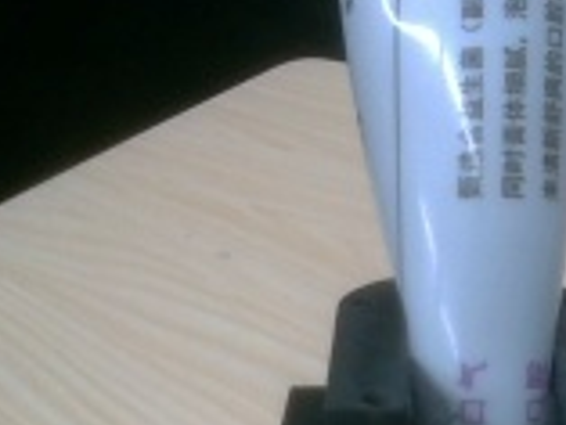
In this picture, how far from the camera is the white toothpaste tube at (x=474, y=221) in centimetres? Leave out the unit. 7.6
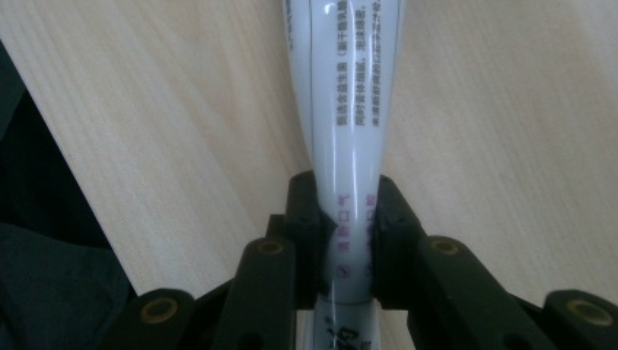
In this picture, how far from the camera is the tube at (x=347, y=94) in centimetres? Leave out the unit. 7.5
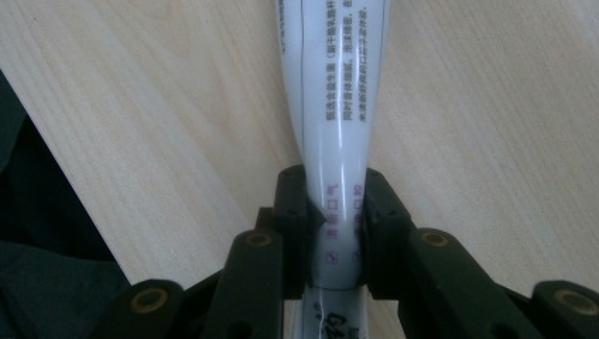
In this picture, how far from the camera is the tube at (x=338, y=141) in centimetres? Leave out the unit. 7.7
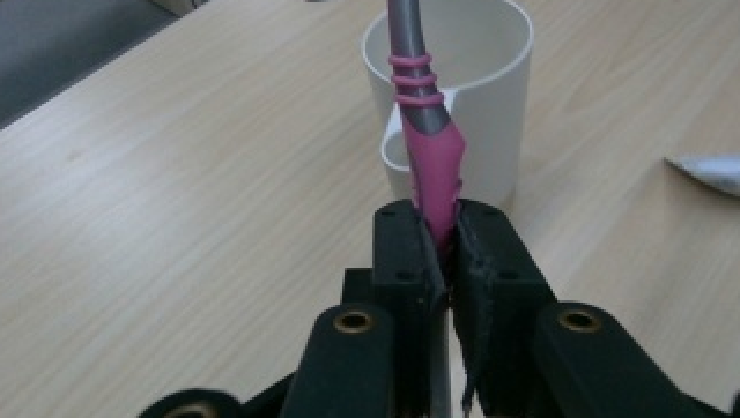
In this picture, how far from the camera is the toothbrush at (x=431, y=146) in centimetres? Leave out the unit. 9.1
